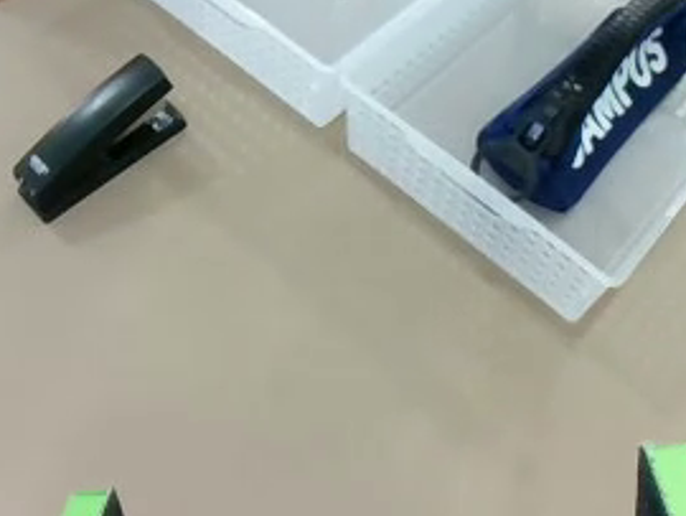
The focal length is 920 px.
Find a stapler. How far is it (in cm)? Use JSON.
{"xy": [100, 138], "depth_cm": 56.1}
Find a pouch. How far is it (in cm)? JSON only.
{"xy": [595, 92], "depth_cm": 55.7}
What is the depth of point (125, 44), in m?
0.66
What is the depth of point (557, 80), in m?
0.56
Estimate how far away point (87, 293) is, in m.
0.55
